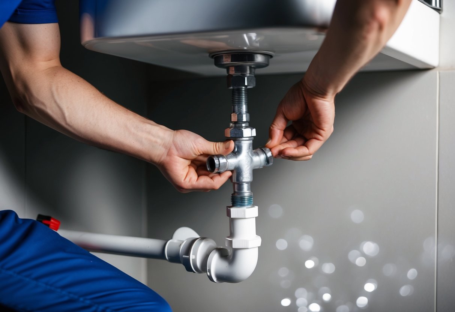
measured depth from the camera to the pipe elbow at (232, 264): 1140 mm
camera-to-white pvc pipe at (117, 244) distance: 1290 mm
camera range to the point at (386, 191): 1346 mm
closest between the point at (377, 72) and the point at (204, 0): The point at (204, 0)
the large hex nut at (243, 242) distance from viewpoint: 1127 mm
